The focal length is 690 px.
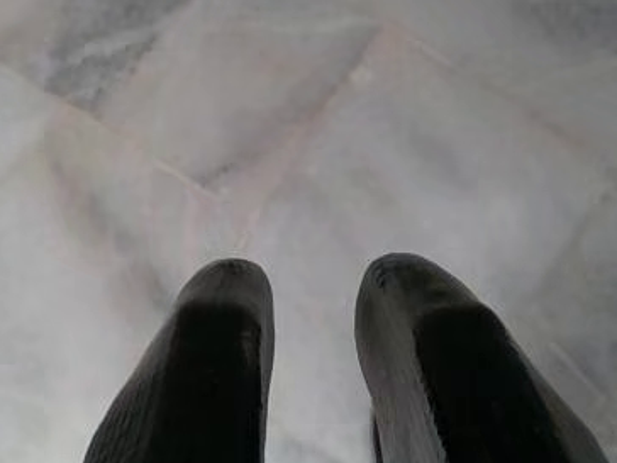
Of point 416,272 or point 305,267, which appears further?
point 305,267

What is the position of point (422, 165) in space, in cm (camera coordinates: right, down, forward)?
(10.6, -6.1, 65.6)

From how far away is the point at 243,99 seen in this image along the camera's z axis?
0.689 metres

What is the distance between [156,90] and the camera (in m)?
0.704

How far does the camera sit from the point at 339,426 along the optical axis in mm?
622

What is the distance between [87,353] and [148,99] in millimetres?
262

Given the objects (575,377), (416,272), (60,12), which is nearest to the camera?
(416,272)

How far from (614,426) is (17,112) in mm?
651

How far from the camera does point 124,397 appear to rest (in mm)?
70

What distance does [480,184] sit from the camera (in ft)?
2.127

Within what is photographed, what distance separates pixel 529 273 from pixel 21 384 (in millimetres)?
494

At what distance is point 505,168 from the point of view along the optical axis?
25.51 inches

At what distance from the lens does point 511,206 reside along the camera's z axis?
642 mm

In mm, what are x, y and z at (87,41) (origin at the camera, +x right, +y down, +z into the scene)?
(-236, -202, 728)

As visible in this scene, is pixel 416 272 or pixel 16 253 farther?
pixel 16 253

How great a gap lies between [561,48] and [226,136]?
32.8 cm

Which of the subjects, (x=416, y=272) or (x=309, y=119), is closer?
(x=416, y=272)

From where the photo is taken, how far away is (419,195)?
0.652 meters

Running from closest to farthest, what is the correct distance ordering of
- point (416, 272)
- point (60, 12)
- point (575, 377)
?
point (416, 272) < point (575, 377) < point (60, 12)

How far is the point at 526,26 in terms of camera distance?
2.202ft

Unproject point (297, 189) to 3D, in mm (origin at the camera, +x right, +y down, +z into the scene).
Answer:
(-11, -40, 667)

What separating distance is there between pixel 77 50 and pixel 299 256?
1.083ft

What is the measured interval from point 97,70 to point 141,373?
0.703 m
